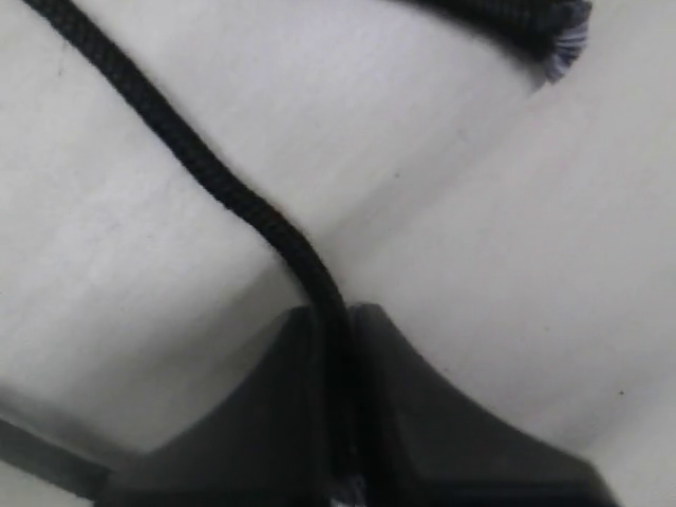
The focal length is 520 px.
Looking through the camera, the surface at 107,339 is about 11 cm away.
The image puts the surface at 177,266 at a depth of 11 cm.
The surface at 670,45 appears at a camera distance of 11 cm.
